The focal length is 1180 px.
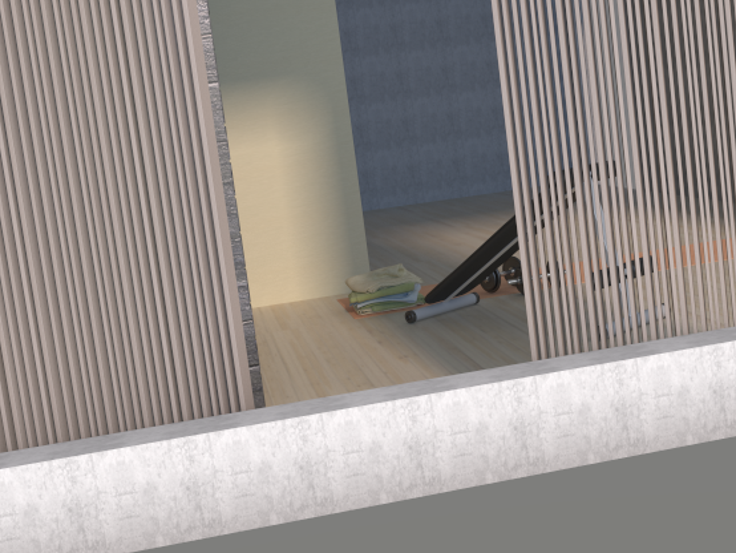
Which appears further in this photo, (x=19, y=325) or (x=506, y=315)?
(x=506, y=315)

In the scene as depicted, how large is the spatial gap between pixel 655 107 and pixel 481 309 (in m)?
2.56

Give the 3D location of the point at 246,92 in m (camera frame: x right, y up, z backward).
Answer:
(-0.72, 1.10, -7.06)

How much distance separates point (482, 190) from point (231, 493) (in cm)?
954

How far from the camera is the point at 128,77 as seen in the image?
139 inches

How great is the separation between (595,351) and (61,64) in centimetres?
189

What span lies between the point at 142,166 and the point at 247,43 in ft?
11.8

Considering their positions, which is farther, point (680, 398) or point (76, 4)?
point (680, 398)

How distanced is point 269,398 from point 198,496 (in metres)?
1.42

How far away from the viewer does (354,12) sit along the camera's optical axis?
12.3 metres

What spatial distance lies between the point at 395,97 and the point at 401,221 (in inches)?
77.7

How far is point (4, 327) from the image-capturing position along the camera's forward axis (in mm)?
3559

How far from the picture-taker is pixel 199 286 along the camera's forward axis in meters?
3.64

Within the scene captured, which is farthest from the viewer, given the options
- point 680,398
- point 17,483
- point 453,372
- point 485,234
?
point 485,234

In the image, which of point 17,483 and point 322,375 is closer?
point 17,483

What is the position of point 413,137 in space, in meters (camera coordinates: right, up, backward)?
(0.49, 1.49, -12.59)

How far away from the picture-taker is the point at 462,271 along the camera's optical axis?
19.1 feet

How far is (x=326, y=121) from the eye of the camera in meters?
7.16

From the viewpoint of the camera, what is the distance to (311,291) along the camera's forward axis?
7.28 meters

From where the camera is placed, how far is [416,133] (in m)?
12.6

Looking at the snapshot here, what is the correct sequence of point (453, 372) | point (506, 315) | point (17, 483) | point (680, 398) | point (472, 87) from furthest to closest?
point (472, 87)
point (506, 315)
point (453, 372)
point (680, 398)
point (17, 483)

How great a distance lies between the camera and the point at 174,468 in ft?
11.4

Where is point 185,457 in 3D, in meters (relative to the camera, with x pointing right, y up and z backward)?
(-0.53, -0.53, -3.48)
